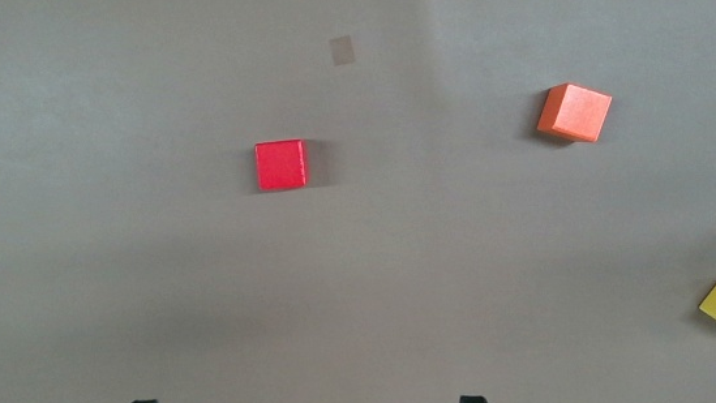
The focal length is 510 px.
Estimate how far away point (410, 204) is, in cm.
58.1
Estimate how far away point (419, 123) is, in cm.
56.7
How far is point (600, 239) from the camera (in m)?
0.584
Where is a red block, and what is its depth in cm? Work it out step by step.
Location: (281, 159)
Edge pixels: (258, 166), (307, 162)
Apparent size = sqrt((307 - 258)^2 + (166 - 162)^2) = 49 px
Actual size ≈ 5.2 cm
Depth = focal length * actual size / apparent size = 510 * 5.2 / 49 = 54.1 cm
